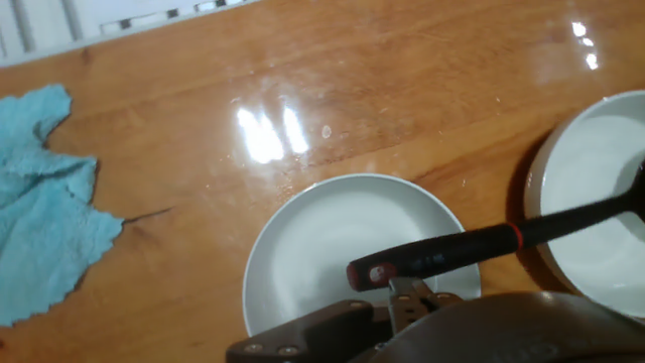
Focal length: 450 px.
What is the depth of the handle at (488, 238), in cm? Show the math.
Real size ~ 2.1 cm
Edge pixels: (486, 228), (493, 257)
Size in pixels = sqrt((493 - 486)**2 + (257 - 228)**2) = 30 px
Depth = focal length * real size / size in pixels = 450 * 2.1 / 30 = 31.5 cm
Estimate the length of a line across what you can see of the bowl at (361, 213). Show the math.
Real size ~ 16.6 cm
Edge pixels: (245, 268), (452, 215)
Size in pixels = sqrt((452 - 245)**2 + (268 - 215)**2) = 214 px
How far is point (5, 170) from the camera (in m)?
0.387
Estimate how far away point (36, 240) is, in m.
0.413
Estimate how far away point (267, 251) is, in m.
0.382
